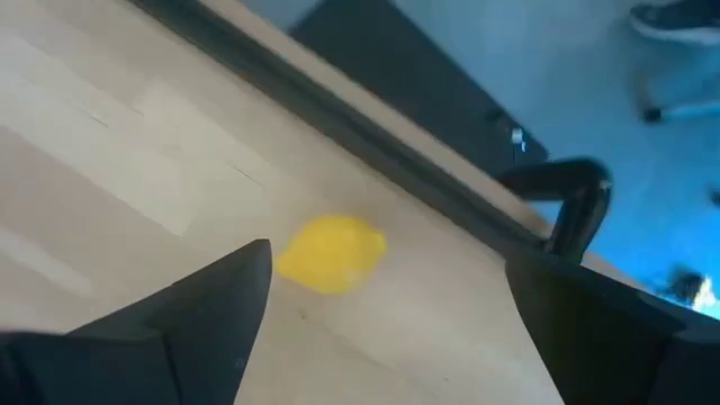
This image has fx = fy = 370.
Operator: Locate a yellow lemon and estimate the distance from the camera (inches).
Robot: (332, 253), 8.9 inches
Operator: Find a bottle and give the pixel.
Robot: No bottle in this image.
